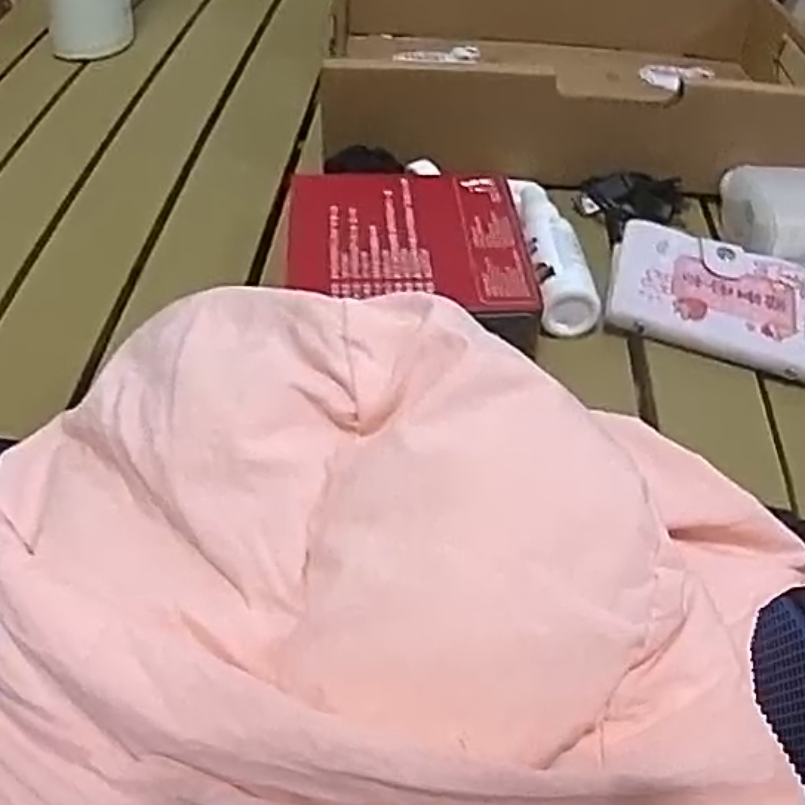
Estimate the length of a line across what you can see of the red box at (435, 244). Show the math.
Actual size ≈ 11.2 cm
Opposite edges: (290, 206), (532, 270)
Size in pixels = √((532 − 290)² + (270 − 206)²) = 250 px
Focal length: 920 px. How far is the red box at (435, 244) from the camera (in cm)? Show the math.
Distance = focal length × actual size ÷ size in pixels = 920 × 11.2 ÷ 250 = 41.2 cm
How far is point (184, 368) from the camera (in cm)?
28.2
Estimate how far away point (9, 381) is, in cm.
37.4
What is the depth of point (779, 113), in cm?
45.3
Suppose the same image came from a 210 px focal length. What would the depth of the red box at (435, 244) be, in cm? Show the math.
Distance = focal length × actual size ÷ size in pixels = 210 × 11.2 ÷ 250 = 9.4 cm
